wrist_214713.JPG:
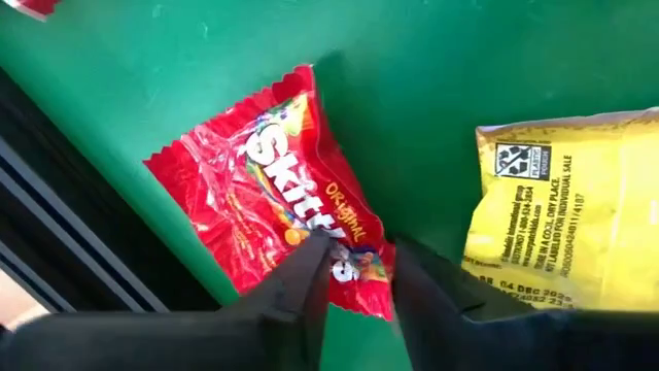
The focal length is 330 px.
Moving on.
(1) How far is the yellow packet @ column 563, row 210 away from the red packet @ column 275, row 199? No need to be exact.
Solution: A straight line from the yellow packet @ column 563, row 210 to the red packet @ column 275, row 199 would be 73 millimetres long.
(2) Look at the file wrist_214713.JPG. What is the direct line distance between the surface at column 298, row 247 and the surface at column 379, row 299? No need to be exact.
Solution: The straight-line distance between the surface at column 298, row 247 and the surface at column 379, row 299 is 29 millimetres.
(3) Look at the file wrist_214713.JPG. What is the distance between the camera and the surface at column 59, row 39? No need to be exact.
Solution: The z-distance from the camera to the surface at column 59, row 39 is 106 millimetres.
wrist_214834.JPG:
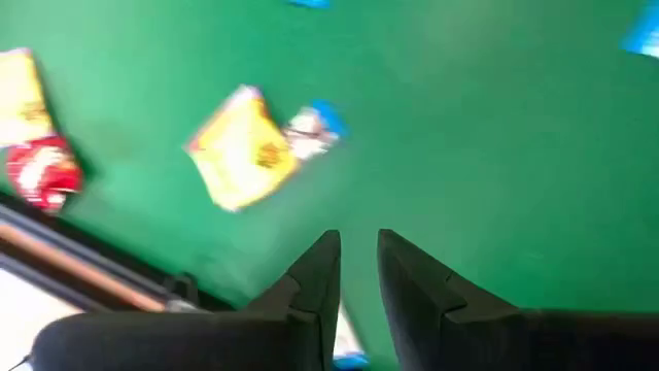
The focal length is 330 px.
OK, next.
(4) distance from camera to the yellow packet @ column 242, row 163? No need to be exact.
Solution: From where the picture was taken, the yellow packet @ column 242, row 163 is about 257 millimetres away.
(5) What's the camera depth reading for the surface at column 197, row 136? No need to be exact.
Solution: Looking through the camera, the surface at column 197, row 136 is about 277 millimetres away.
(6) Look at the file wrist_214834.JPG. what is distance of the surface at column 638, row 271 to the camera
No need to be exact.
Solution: The distance from the camera to the surface at column 638, row 271 comes out to 246 millimetres.
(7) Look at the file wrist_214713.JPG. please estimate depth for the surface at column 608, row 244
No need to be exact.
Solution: The surface at column 608, row 244 has a depth from the camera of 79 millimetres.
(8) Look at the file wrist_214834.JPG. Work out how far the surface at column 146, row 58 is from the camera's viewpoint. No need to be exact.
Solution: The camera is separated from the surface at column 146, row 58 by 268 millimetres.
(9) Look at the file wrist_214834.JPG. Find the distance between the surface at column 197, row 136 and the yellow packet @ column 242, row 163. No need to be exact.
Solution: The yellow packet @ column 242, row 163 lies at a distance from the surface at column 197, row 136 of about 53 millimetres.
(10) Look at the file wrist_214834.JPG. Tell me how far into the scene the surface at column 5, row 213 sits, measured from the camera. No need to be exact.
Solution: The camera sees the surface at column 5, row 213 at a depth of 317 millimetres.
